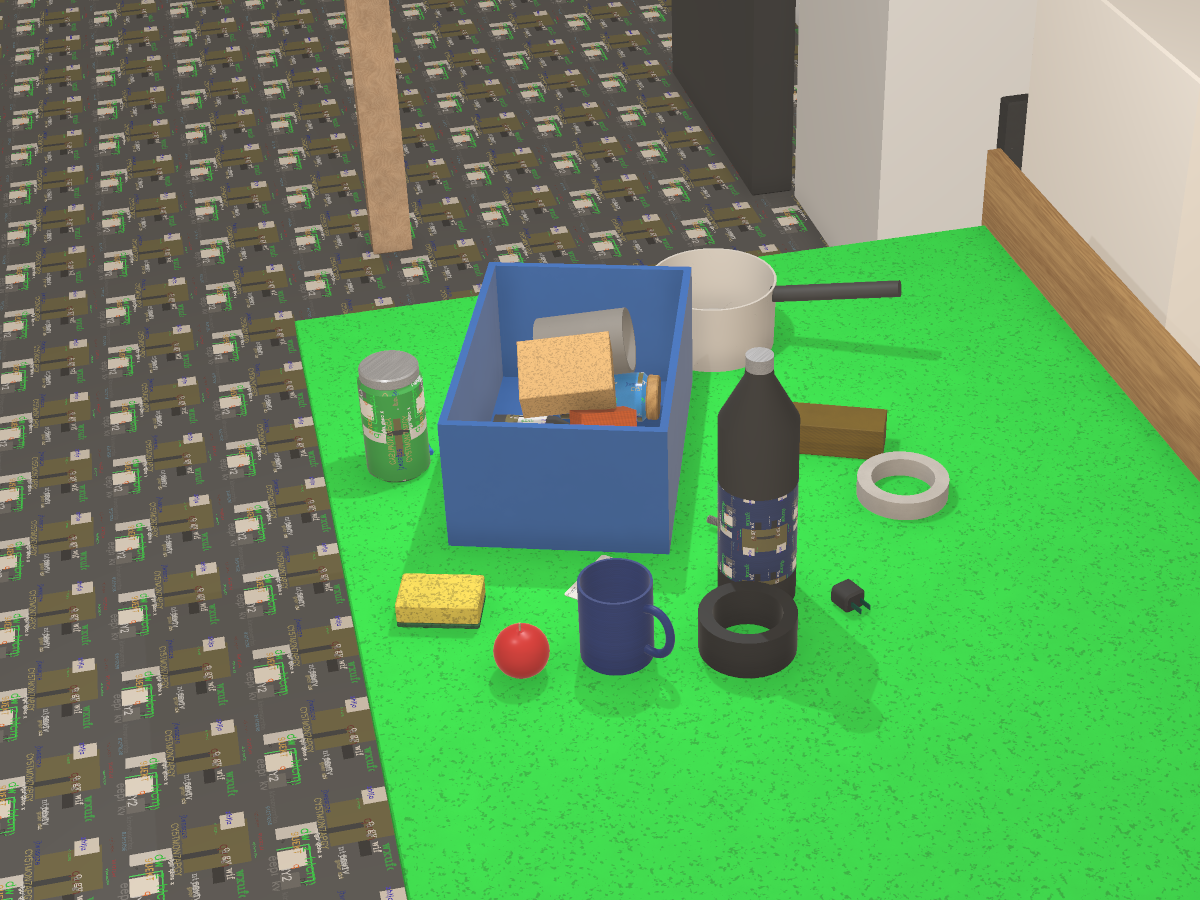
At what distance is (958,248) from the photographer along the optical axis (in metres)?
2.914

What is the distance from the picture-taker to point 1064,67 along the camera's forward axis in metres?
3.201

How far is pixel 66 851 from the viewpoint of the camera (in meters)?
2.892

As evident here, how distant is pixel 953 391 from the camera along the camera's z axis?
8.518 ft

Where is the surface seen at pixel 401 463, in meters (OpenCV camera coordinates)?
(-0.242, 0.016, 2.444)

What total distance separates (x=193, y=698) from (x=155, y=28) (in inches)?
111.96

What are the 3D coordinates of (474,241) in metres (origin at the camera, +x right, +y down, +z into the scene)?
(-0.275, -0.457, 4.397)

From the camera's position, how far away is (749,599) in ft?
7.207

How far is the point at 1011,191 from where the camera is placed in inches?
112.20

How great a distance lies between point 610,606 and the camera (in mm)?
2099

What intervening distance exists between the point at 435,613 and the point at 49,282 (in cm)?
237.9

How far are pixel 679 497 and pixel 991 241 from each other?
2.572 ft

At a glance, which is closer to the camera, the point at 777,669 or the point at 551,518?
the point at 777,669

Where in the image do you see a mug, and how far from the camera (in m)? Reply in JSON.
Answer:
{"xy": [619, 617], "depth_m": 2.107}

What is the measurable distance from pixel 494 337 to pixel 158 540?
1174 mm

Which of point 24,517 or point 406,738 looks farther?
point 24,517

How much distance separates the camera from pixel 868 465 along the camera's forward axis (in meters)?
2.421

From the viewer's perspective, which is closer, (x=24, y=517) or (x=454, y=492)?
(x=454, y=492)
